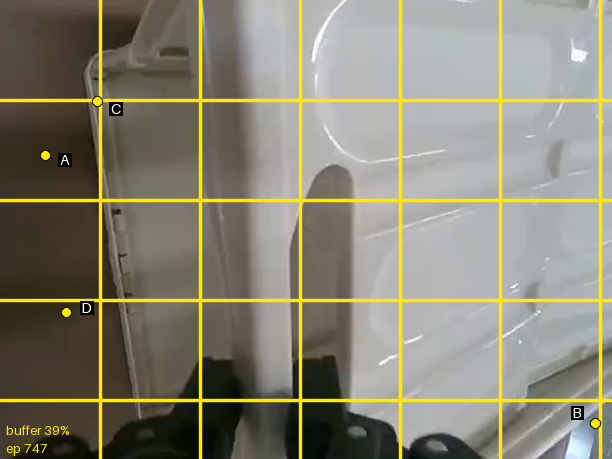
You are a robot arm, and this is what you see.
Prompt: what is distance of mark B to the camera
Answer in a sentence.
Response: Mark B sits about 282.0 cm away.

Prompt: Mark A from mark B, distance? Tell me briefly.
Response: About 346.0 cm apart.

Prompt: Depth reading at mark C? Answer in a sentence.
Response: Mark C sits about 28.8 cm away.

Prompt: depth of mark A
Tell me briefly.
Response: Roughly 28.2 cm from the viewpoint.

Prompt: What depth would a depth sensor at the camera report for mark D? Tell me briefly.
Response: 31.4 cm.

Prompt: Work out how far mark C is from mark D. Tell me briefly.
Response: Estimated: 14.9 cm.

